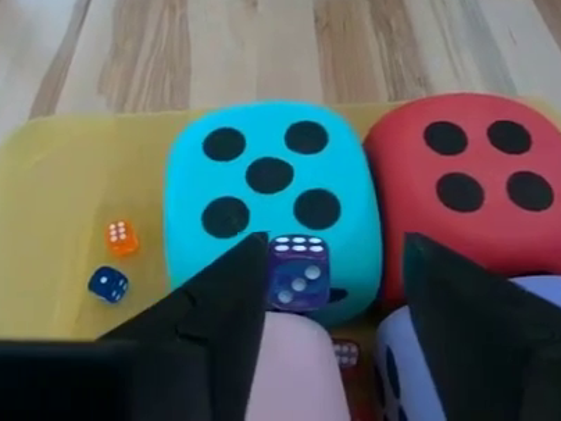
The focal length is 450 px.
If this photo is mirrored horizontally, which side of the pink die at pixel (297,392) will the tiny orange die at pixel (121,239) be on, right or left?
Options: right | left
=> right
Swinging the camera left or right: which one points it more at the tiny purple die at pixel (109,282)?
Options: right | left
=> left
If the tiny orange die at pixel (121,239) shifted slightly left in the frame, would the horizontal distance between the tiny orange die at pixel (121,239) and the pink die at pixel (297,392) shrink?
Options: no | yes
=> no
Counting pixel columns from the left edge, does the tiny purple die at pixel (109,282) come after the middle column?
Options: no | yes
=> no
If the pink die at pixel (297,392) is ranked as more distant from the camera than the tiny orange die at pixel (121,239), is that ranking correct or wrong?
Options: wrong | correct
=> wrong
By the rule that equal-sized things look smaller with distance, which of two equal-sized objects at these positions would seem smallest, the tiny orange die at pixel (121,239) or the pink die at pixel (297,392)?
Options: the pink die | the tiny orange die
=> the tiny orange die
